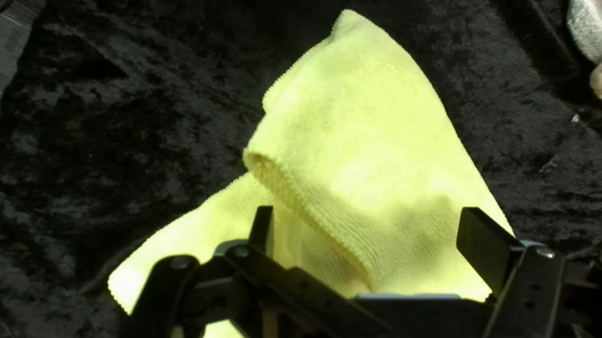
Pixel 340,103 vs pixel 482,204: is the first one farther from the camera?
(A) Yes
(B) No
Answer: B
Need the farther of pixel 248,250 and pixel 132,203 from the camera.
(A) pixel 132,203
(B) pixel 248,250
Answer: A
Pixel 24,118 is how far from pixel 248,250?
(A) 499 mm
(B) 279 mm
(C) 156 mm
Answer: C
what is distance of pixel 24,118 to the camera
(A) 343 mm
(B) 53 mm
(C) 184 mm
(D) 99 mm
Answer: C
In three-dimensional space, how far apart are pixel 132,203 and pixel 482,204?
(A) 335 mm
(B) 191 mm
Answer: B
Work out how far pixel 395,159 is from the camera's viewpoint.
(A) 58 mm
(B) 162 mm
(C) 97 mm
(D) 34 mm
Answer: B
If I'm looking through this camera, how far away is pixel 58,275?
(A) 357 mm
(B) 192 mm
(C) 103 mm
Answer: B
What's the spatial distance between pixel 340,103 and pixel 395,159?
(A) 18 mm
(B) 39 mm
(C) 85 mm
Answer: B
